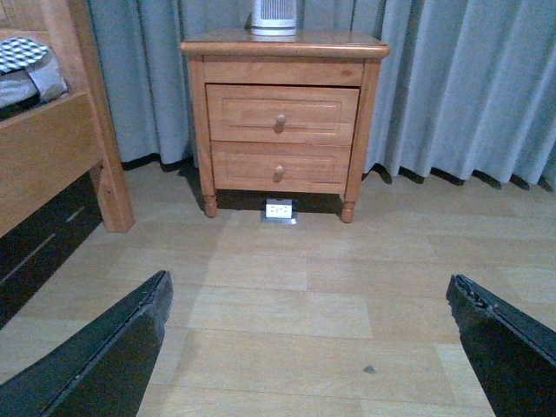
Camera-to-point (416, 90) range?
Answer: About 1128 millimetres.
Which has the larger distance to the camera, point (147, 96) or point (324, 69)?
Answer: Point (147, 96).
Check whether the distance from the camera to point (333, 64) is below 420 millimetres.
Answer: No.
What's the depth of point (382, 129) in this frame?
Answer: About 1214 millimetres.
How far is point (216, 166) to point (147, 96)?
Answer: About 466 millimetres.
